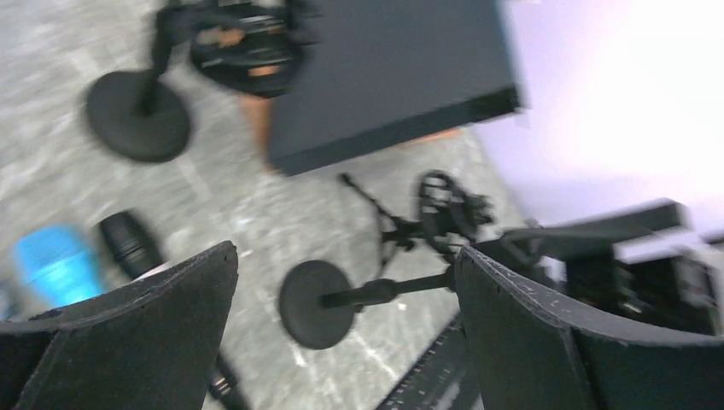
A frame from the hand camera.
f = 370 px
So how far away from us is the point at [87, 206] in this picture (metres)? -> Estimated at 0.36 m.
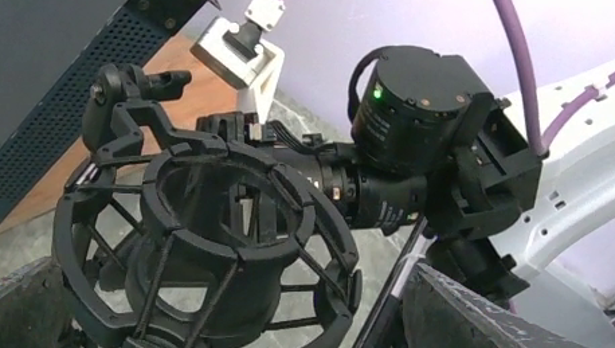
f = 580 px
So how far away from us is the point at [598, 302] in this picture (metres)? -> Estimated at 0.83 m.
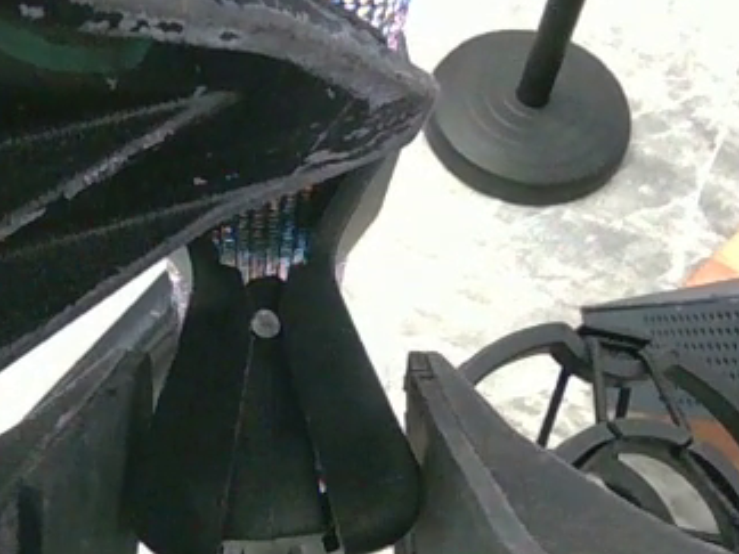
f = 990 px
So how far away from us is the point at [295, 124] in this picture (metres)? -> Estimated at 0.10 m.
